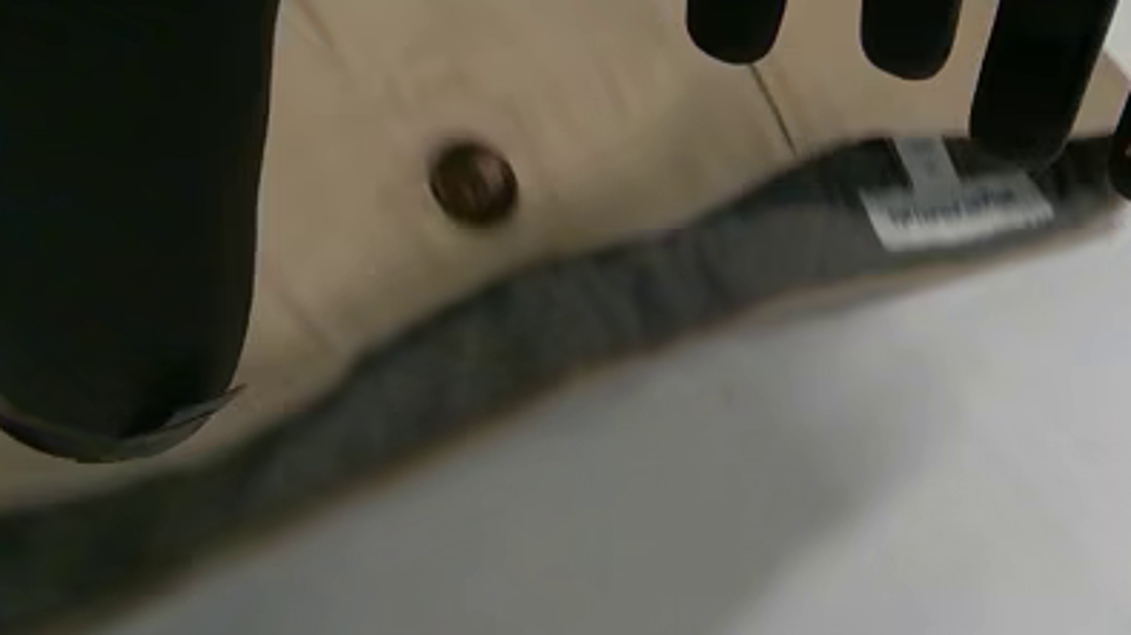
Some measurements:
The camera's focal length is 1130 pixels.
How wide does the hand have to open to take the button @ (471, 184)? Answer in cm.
The button @ (471, 184): about 2.2cm.

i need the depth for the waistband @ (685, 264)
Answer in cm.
Roughly 25.6cm.

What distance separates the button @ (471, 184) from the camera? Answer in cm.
Depth: 24.0cm.

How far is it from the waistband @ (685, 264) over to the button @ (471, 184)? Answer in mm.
Estimated: 50mm.

